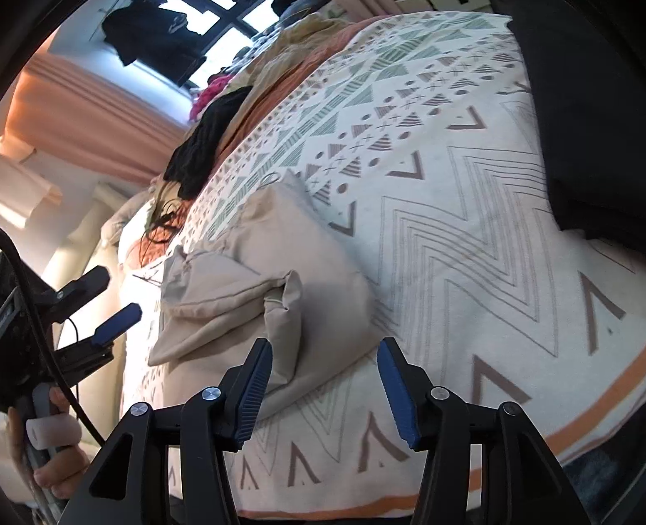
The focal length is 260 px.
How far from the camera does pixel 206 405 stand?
0.07m

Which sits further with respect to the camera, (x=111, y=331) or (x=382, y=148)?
(x=382, y=148)

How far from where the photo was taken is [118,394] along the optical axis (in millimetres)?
792

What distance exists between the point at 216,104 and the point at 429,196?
43.55 inches

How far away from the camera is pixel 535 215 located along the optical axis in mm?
124

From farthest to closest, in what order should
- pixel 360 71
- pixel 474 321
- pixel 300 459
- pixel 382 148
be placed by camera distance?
pixel 360 71, pixel 382 148, pixel 300 459, pixel 474 321

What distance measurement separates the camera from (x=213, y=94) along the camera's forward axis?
1.33 metres

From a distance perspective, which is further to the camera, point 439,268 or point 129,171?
point 129,171

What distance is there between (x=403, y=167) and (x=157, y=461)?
27.0cm

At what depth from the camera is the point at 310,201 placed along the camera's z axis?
300 mm

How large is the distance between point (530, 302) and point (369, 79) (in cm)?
45.8

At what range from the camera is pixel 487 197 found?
157mm

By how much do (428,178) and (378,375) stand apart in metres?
0.17

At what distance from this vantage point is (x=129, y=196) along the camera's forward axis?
151.6 centimetres

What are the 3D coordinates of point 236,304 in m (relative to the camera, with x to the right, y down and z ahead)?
(-0.077, 0.037, 0.218)

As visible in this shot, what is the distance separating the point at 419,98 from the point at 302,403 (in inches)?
14.17

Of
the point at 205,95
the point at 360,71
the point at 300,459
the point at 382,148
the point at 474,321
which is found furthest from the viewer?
the point at 205,95

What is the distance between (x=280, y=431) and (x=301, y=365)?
7.1 cm

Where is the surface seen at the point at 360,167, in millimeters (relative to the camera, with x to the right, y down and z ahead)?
(42, -108, 275)

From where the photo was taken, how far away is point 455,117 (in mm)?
205

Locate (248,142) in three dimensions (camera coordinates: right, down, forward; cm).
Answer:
(-22.6, -37.0, 70.4)

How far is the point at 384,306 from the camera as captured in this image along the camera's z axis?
0.18 metres

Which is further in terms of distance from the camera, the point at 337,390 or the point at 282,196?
the point at 282,196
